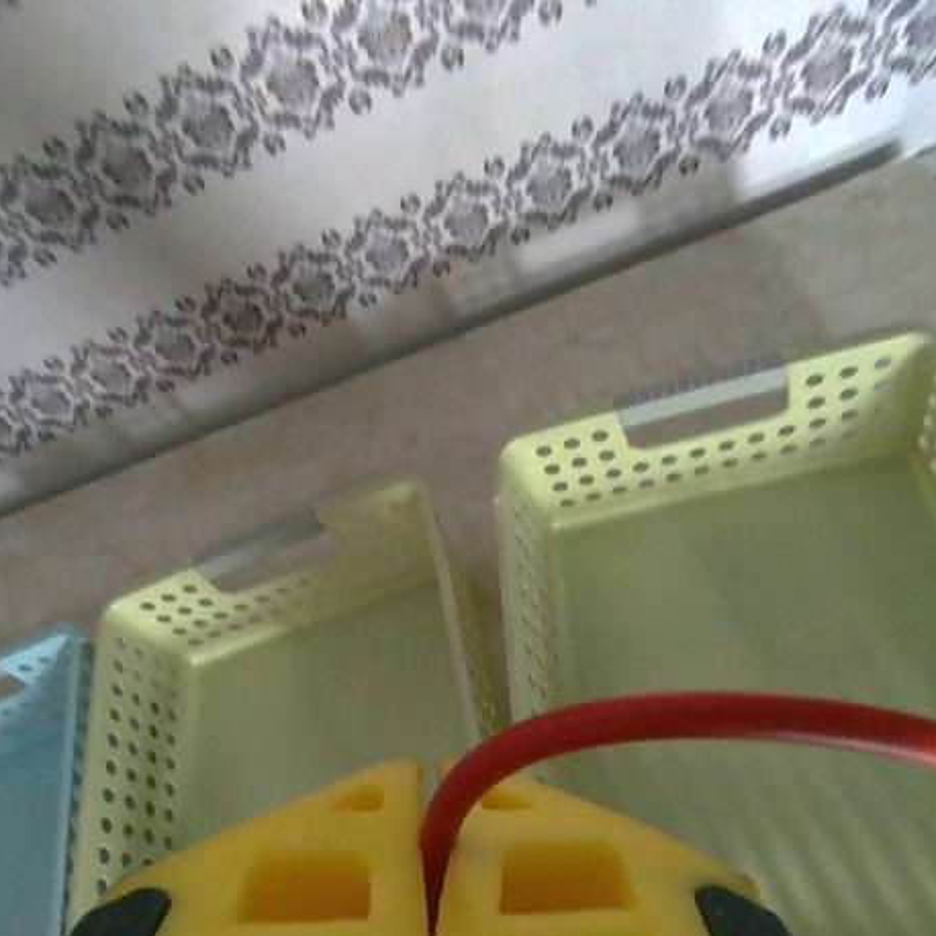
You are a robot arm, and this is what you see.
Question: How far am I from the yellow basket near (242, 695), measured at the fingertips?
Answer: 42.4 centimeters

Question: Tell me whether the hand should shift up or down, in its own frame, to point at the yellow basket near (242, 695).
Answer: down

